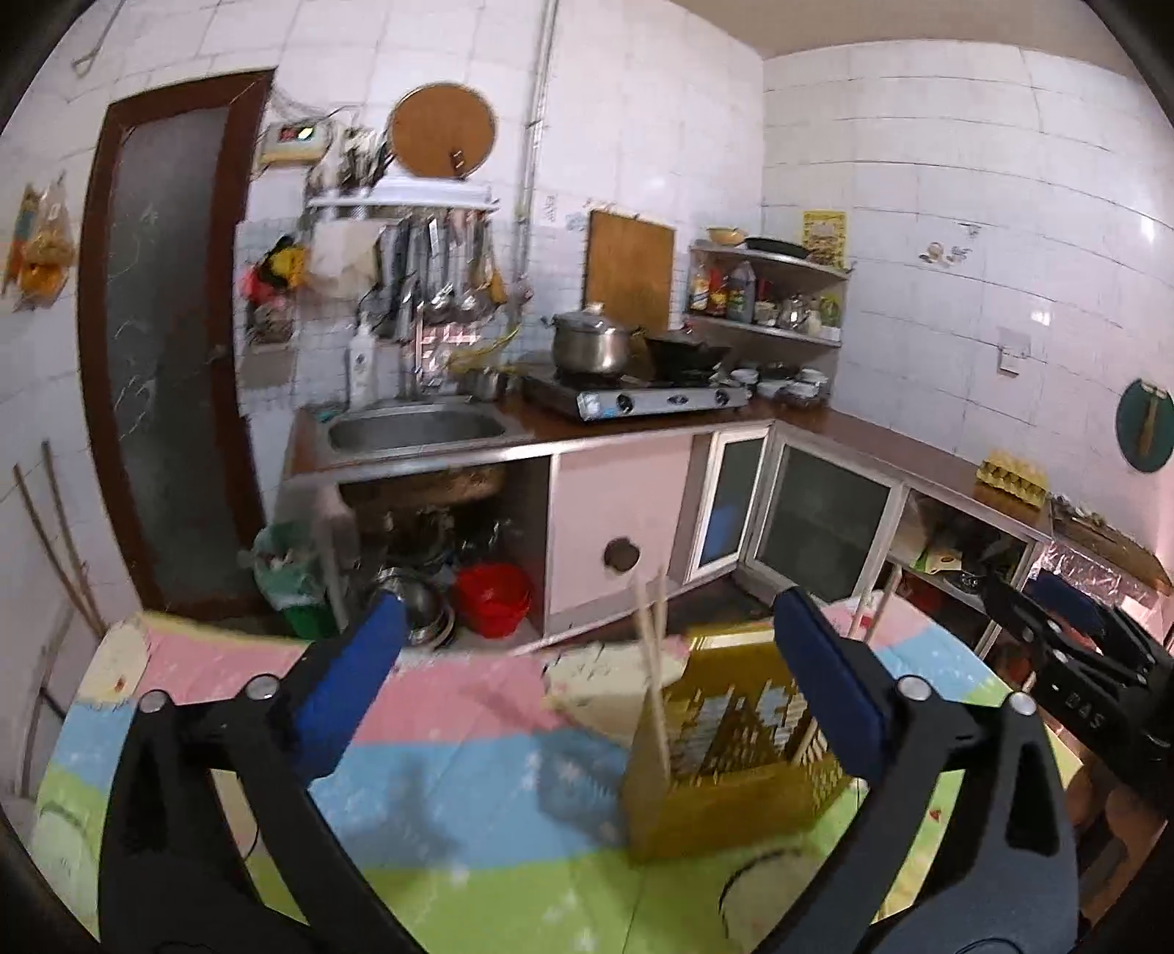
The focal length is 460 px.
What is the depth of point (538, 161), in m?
1.31
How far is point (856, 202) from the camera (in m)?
1.55
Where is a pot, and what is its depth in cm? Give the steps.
Pixel: (588, 343)
Opposite edges: (553, 340), (630, 345)
Size in the image = sqrt((630 - 553)^2 + (345 - 340)^2) = 77 px
Real size ≈ 22.6 cm
Distance = focal length * real size / size in the image = 460 * 22.6 / 77 = 135.0 cm
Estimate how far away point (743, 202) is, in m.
1.91
